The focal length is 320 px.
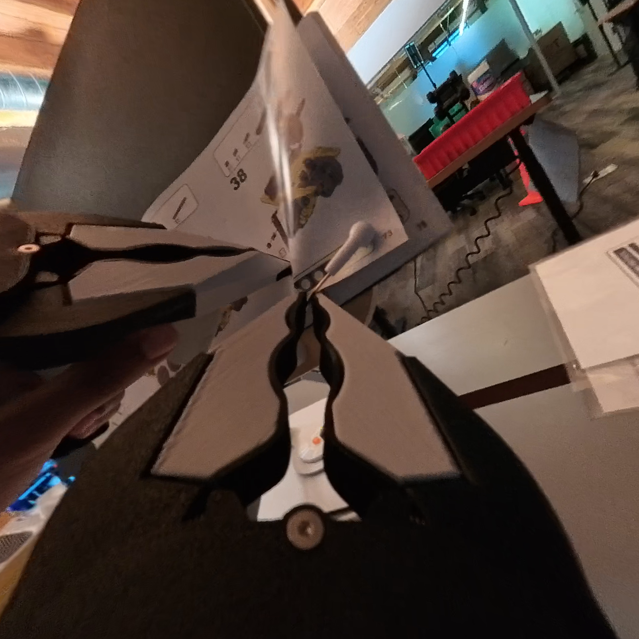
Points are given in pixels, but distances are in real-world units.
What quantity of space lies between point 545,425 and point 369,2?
22.407ft

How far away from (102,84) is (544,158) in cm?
210.3

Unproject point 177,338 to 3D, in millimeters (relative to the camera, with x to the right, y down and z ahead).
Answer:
(-64, 9, 142)

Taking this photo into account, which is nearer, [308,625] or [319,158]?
[308,625]

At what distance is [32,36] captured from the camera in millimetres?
2531

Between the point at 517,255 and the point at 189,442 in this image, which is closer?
the point at 189,442

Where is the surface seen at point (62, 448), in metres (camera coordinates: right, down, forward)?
(-0.131, 0.066, 0.159)

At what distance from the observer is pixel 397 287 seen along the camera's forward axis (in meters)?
3.08

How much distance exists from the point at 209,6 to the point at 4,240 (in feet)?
0.57

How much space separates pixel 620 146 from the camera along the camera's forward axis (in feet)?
7.65

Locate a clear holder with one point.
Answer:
(634,306)

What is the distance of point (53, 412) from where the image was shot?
0.396 feet

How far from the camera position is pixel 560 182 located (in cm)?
172.1

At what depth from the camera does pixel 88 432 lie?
0.16 meters

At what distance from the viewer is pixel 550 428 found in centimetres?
20.0

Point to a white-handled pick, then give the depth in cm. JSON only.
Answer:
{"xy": [353, 242], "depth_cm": 14.1}

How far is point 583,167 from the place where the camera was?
247.3 centimetres

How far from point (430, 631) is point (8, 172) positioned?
3389 mm

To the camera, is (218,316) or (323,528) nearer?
(323,528)

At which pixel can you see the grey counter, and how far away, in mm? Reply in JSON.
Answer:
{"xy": [592, 480], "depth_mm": 163}
